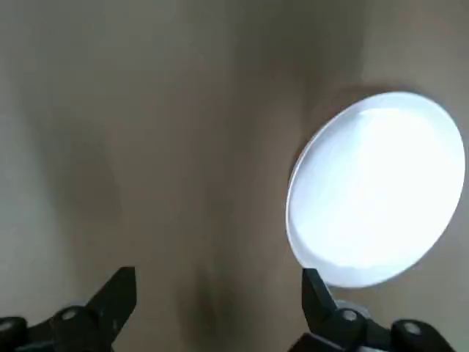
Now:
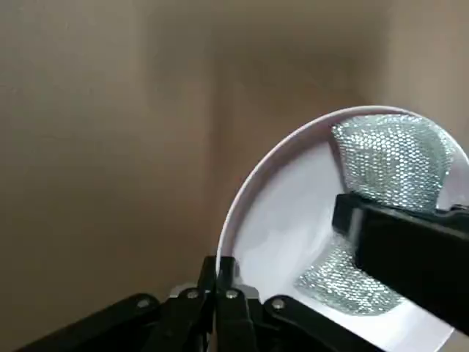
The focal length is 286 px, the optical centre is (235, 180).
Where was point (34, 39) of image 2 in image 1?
[186, 51]
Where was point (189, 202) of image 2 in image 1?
[275, 146]
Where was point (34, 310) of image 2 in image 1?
[189, 216]
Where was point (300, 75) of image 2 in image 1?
[345, 55]
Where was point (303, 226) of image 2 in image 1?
[346, 158]
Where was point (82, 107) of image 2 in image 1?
[213, 91]
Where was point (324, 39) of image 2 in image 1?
[362, 27]
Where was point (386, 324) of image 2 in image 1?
[399, 221]
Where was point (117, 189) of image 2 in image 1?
[233, 141]
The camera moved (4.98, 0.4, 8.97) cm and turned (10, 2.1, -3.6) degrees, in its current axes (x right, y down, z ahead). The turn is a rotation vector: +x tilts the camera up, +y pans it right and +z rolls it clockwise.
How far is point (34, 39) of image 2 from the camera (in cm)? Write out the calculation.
In image 1: (186, 51)
Lens distortion: small
Corrected for the turn = (186, 51) rotated by (-10, -2.1, 3.6) degrees = (185, 104)
Disparity in x = 185 − 34 = 151 px
Pixels from centre = 185 − 235 = -50 px
Depth = (focal length × move right − pixels from centre × move ahead) / disparity = (286 × 4.98 − (-50) × 8.97) / 151 = (1424.28 − (-448.5)) / 151 = 1872.78 / 151 = 12.4 cm
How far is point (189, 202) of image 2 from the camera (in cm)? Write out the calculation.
In image 1: (275, 146)
Lens distortion: small
Corrected for the turn = (275, 146) rotated by (-10, -2.1, 3.6) degrees = (265, 198)
Disparity in x = 265 − 189 = 76 px
Pixels from centre = 265 − 235 = 30 px
Depth = (focal length × move right − pixels from centre × move ahead) / disparity = (286 × 4.98 − 30 × 8.97) / 76 = (1424.28 − 269.1) / 76 = 1155.18 / 76 = 15.2 cm
